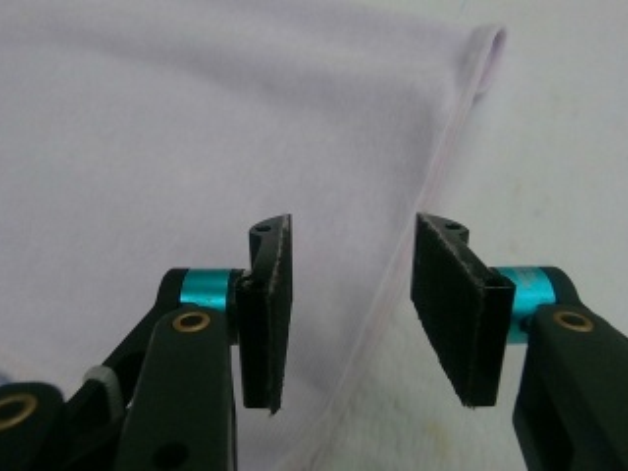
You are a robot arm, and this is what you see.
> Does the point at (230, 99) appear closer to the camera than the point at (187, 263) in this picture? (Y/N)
N.
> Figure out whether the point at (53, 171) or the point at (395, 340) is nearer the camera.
point at (395, 340)
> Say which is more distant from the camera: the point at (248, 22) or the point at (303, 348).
point at (248, 22)
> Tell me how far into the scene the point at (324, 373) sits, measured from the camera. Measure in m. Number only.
0.139
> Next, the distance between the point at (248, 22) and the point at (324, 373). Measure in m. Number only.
0.222
